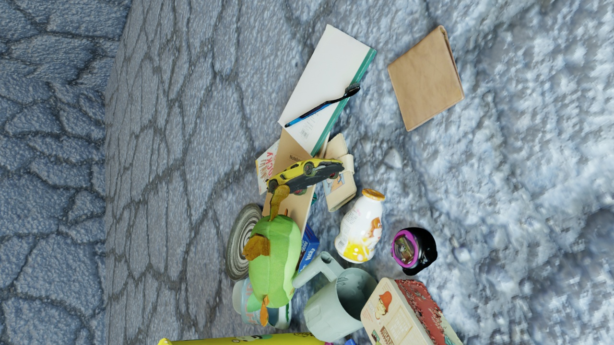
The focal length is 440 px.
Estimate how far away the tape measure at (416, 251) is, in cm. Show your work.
Edge pixels: (400, 229), (427, 266)
Real size: about 6.1 cm
Apparent size = sqrt((427 - 400)^2 + (266 - 229)^2) = 46 px
Distance = focal length * real size / apparent size = 440 * 6.1 / 46 = 58.3 cm
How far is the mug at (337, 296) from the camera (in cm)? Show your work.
Edge pixels: (292, 280), (360, 314)
Real size: about 11.5 cm
Apparent size = sqrt((360 - 292)^2 + (314 - 280)^2) = 76 px
Distance = focal length * real size / apparent size = 440 * 11.5 / 76 = 66.6 cm
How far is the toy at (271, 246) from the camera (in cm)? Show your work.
Edge pixels: (286, 184), (263, 326)
Real size: about 24.0 cm
Apparent size = sqrt((286 - 263)^2 + (326 - 184)^2) = 144 px
Distance = focal length * real size / apparent size = 440 * 24.0 / 144 = 73.3 cm
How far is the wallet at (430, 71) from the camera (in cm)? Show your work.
Edge pixels: (441, 25), (407, 130)
Real size: about 15.4 cm
Apparent size = sqrt((441 - 407)^2 + (130 - 25)^2) = 110 px
Distance = focal length * real size / apparent size = 440 * 15.4 / 110 = 61.6 cm
